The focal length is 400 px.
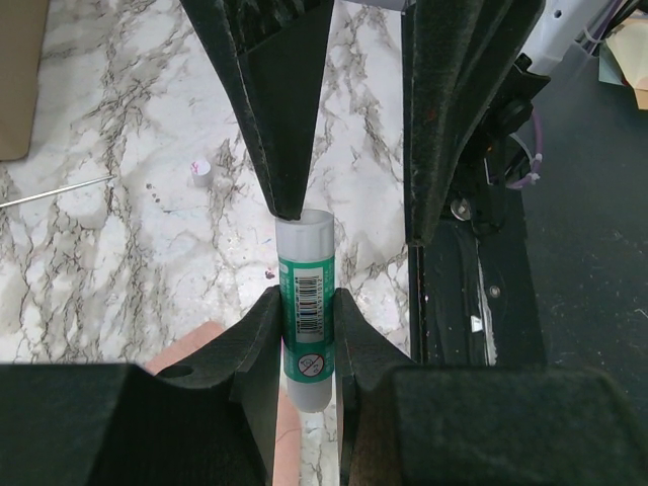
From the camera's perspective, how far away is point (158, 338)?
13.48 inches

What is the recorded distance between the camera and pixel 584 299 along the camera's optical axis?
42.7 centimetres

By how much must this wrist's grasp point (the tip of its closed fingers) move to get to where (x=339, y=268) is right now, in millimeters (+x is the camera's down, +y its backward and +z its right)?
(2, -250, 19)

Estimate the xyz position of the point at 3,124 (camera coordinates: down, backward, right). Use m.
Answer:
(-0.110, -0.349, -0.288)

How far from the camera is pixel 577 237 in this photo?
1.512ft

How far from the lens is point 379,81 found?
527mm

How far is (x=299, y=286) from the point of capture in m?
0.130

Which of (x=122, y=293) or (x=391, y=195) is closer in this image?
(x=122, y=293)

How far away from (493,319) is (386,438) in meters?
0.408

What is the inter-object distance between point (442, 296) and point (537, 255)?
0.425 ft

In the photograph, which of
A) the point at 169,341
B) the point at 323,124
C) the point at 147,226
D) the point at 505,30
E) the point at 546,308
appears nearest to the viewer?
the point at 505,30

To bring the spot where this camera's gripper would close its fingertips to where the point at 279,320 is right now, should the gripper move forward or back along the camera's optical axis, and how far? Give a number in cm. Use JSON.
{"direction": "back", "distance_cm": 4.0}

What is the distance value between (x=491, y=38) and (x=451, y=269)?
0.333 m

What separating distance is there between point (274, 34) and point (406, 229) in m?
0.064

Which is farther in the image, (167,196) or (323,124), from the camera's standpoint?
(323,124)

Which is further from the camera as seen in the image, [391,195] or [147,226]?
[391,195]

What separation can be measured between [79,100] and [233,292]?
28.6 cm

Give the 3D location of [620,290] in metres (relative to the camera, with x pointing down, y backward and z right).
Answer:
(0.047, -0.439, 0.328)

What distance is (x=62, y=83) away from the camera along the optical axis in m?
0.443

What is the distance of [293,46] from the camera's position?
11.5 cm

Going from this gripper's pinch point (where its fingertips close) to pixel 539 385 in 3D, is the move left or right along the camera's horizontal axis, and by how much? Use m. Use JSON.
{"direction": "right", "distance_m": 0.025}

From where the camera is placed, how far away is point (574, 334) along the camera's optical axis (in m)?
0.406

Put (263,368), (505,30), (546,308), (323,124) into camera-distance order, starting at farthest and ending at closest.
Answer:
(323,124) → (546,308) → (505,30) → (263,368)

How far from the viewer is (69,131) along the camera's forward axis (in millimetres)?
418

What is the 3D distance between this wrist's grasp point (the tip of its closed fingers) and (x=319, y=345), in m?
0.059

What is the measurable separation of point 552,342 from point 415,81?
1.308ft

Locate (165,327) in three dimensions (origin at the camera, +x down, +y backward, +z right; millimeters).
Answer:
(70, -347, -142)
